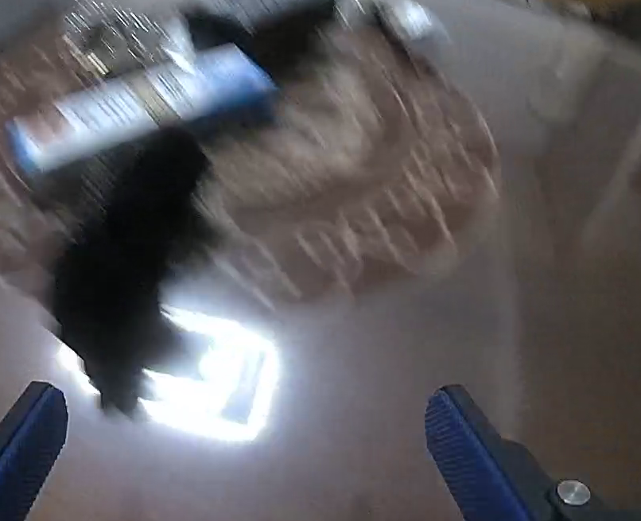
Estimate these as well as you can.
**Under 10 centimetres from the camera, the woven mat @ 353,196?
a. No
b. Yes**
a

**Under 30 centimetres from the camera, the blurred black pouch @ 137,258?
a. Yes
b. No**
a

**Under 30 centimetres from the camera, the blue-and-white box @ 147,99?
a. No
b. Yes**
b

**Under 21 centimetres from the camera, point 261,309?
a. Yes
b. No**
a

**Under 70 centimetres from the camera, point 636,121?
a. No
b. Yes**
b

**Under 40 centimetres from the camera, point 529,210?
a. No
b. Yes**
b

